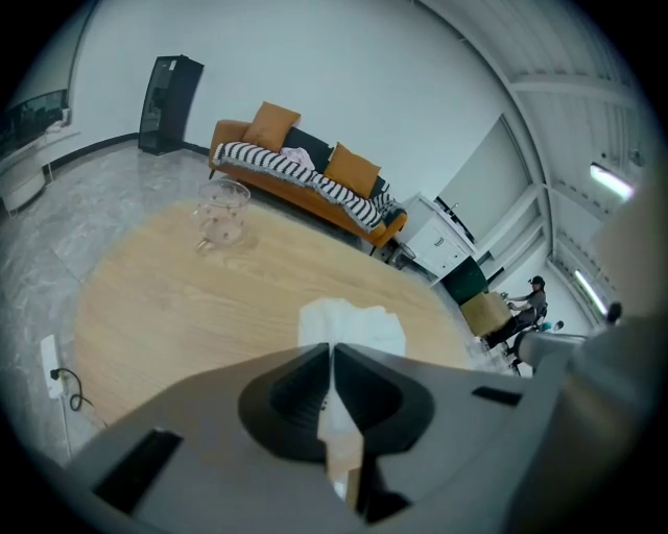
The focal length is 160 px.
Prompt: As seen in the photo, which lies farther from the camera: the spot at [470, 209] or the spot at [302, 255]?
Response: spot at [470, 209]

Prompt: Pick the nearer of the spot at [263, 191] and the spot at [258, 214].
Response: spot at [258, 214]

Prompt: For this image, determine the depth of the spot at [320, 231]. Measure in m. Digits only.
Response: 1.418

